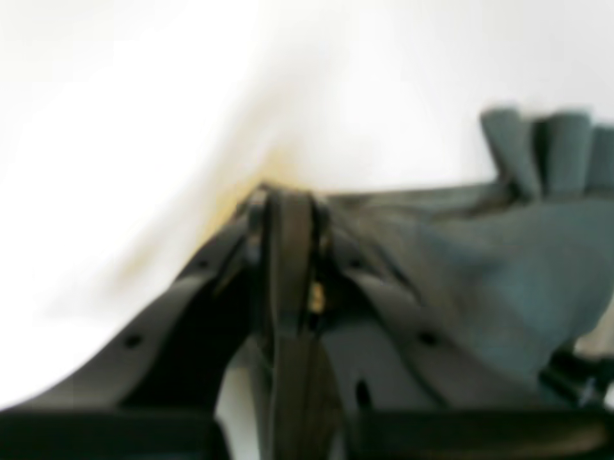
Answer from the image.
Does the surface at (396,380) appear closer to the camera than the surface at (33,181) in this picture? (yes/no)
Yes.
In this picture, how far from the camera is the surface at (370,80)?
~17.6 cm.
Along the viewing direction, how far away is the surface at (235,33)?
~14.8 cm.
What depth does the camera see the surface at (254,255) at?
~9.5 cm.
